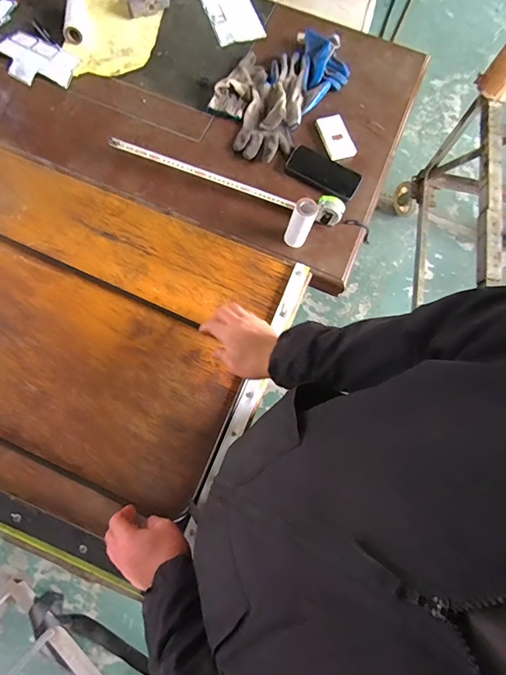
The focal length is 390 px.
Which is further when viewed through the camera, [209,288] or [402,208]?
[402,208]

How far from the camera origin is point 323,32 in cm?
97.4

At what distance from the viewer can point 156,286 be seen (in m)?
0.745

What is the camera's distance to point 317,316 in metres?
1.584

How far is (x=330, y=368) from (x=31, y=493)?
52.2 cm

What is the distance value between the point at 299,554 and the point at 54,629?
121.1cm

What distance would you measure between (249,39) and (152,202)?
1.635 feet

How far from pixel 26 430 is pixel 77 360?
146mm

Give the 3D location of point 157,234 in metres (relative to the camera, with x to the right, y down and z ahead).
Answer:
(-0.196, -0.205, 0.782)

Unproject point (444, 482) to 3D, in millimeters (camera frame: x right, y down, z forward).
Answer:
(105, 81, 220)

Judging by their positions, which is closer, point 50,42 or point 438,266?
point 50,42

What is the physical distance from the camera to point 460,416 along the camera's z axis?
0.791 ft

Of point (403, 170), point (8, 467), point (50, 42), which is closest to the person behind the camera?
point (8, 467)

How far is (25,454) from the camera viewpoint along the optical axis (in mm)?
617

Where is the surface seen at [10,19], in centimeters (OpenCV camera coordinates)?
(-58.5, -76.0, 93.0)

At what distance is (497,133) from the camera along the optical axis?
1.228 metres

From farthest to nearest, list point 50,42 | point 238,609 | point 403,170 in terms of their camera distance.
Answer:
point 403,170
point 50,42
point 238,609

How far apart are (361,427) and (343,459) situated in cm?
2.9

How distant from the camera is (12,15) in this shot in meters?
0.932

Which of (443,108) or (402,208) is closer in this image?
(402,208)

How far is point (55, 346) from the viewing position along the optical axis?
2.260 ft

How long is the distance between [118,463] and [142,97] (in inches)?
31.58

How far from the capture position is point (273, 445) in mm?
385
